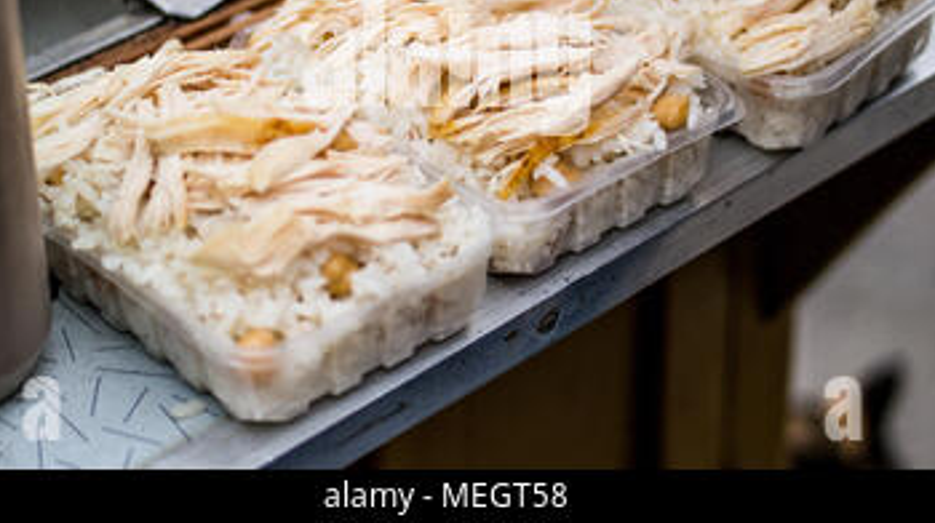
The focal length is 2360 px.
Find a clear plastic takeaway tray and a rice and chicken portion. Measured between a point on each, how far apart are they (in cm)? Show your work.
Clear plastic takeaway tray: pixel (303, 350), depth ≈ 80.8 cm
Rice and chicken portion: pixel (244, 204), depth ≈ 83.7 cm
Offset across the image ≈ 5.4 cm
Depth offset = 83.7 − 80.8 = 2.9 cm
Distance = √(offset across the image² + depth offset²) = √(5.4² + 2.9²) = 6.1 cm
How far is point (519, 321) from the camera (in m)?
0.872
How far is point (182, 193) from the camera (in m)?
0.841
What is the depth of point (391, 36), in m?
0.918
